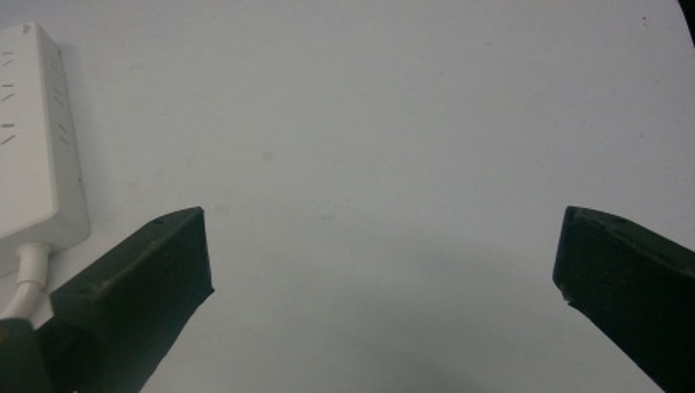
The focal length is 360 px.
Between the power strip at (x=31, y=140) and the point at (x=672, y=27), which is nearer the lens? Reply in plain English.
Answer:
Between the point at (x=672, y=27) and the power strip at (x=31, y=140), the one closer to the camera is the power strip at (x=31, y=140).
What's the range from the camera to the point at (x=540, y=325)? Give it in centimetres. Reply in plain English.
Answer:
From the viewpoint of this photo, the point at (x=540, y=325) is 14.6 cm away.
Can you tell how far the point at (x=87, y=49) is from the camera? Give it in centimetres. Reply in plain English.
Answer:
The point at (x=87, y=49) lies at roughly 30.6 cm from the camera.
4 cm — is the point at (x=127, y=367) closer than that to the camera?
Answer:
no
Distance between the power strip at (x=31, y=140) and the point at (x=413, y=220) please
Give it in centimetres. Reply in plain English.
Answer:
A straight line from the power strip at (x=31, y=140) to the point at (x=413, y=220) would be 22.0 cm long.
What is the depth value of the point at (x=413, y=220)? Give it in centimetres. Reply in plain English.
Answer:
The range from the camera to the point at (x=413, y=220) is 18.0 cm.
